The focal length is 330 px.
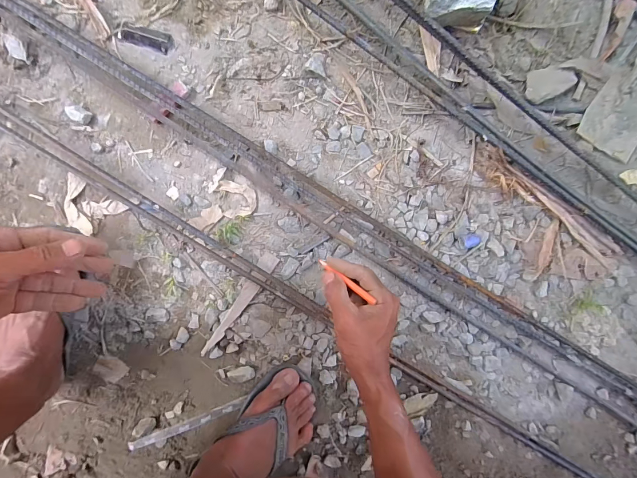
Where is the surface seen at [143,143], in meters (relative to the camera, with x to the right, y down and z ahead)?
(-0.251, -0.136, 0.477)

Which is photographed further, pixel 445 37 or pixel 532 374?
pixel 532 374

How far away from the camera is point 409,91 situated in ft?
1.582

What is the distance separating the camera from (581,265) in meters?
0.515

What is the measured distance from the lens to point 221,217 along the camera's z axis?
494 millimetres

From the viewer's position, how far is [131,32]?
451mm

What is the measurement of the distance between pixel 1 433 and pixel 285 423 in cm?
31.9

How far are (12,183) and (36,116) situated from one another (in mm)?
101

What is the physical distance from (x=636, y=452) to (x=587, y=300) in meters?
0.290

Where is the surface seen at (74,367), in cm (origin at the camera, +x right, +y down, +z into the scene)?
(-37.9, 20.0, 51.8)

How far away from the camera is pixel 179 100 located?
1.493 ft

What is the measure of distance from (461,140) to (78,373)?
690mm

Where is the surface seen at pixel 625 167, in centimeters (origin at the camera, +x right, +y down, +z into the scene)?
(45.7, -10.7, 49.6)

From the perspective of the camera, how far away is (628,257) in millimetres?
513

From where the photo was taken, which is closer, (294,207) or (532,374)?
(294,207)

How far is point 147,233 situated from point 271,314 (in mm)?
221

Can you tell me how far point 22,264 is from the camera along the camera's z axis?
0.874ft

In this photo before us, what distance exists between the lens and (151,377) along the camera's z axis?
0.524 meters

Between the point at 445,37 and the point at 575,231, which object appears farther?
the point at 575,231

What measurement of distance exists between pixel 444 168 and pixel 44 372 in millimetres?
599

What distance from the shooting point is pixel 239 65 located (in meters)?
0.469
